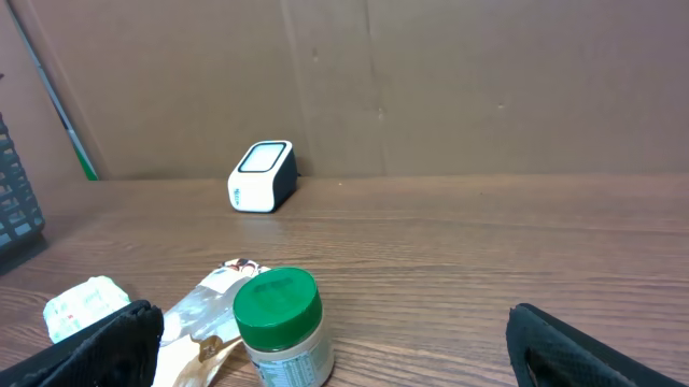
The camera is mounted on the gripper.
Input: How far laterally do the gripper fingers have to travel to be aligned with the jar at pixel (278, 306) (centimetres)?
Output: left: 4.7 cm
Input: Robot self-check: advance 20 cm in gripper direction; still short of the jar at pixel (278, 306)?
Output: no
